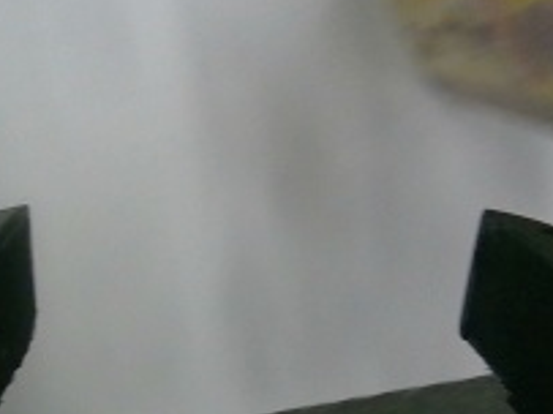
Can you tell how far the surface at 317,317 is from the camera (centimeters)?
25.8 cm
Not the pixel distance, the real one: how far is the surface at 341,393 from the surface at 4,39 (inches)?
8.1 in
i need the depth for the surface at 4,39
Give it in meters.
0.199 m
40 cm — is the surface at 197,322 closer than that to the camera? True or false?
True
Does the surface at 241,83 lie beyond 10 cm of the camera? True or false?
True
